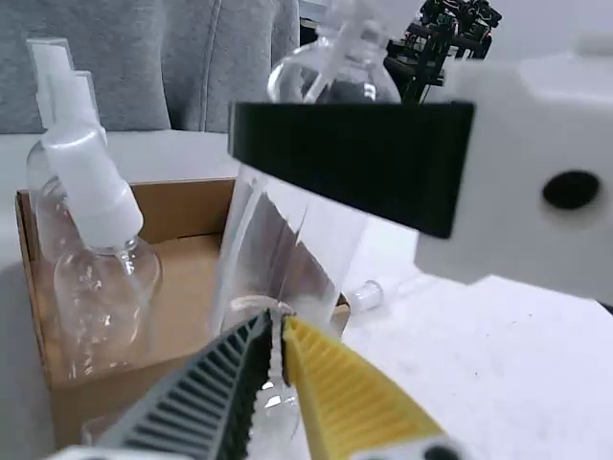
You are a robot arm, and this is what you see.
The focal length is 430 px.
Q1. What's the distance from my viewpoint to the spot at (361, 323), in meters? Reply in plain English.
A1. Relative to the camera, the spot at (361, 323) sits at a depth of 0.316 meters.

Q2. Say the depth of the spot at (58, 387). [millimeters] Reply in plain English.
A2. In this image, the depth of the spot at (58, 387) is roughly 174 millimeters.

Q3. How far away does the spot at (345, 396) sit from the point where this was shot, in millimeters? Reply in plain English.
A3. The spot at (345, 396) sits 95 millimeters from the camera.

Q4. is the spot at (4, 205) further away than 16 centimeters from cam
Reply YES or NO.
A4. YES

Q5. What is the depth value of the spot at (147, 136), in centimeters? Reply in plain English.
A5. In camera coordinates, the spot at (147, 136) has a depth of 47.5 centimeters.

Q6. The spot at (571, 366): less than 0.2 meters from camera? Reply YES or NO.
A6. NO

